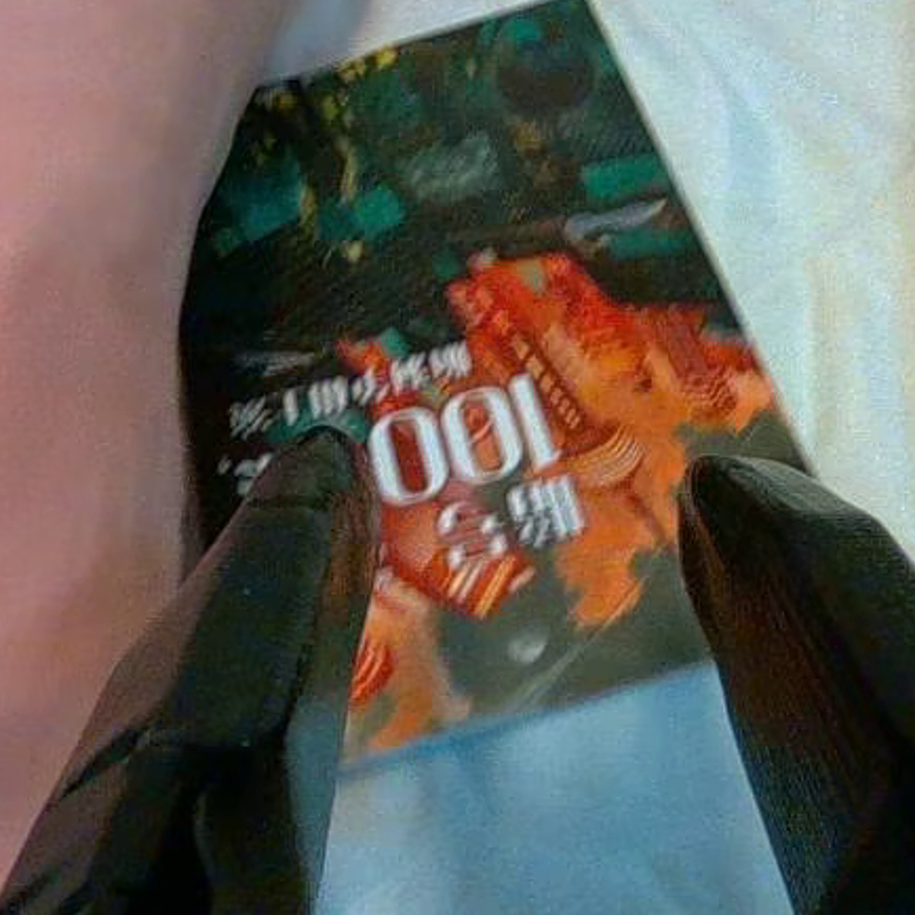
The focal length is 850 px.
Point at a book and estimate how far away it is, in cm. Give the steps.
Position in the image: (450, 266)
Opposite edges: (195, 466), (725, 295)
Size in the image = √((725 - 195)² + (466 - 295)²) = 557 px
Physical size ≈ 14.2 cm
Depth = focal length × physical size / size in the image = 850 × 14.2 / 557 = 21.7 cm
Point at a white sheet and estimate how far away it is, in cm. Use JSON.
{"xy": [890, 93], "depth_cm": 24.6}
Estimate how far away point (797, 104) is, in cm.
24.9
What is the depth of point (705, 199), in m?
0.238
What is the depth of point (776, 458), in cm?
20.2
